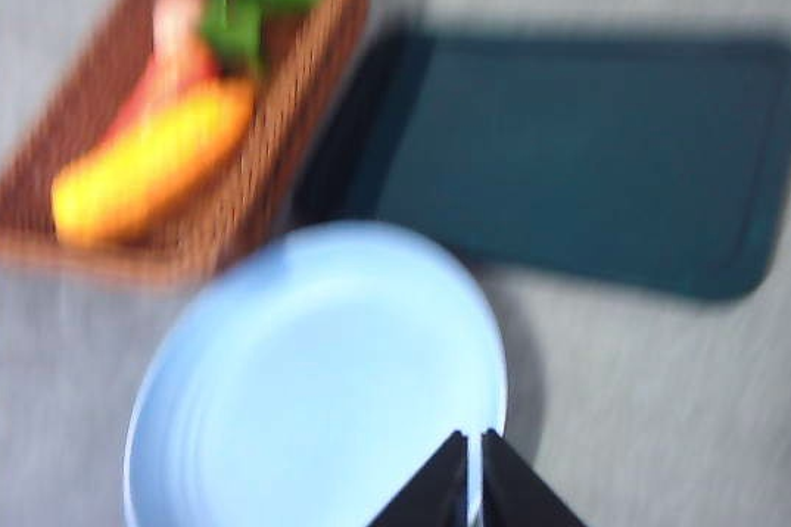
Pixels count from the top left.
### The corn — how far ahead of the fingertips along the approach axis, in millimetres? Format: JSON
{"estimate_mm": 285}

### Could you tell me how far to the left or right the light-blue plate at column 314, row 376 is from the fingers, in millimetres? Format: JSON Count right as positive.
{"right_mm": -83}

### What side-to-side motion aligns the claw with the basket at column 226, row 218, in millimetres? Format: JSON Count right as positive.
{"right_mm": -124}

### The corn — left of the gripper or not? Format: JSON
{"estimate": true}

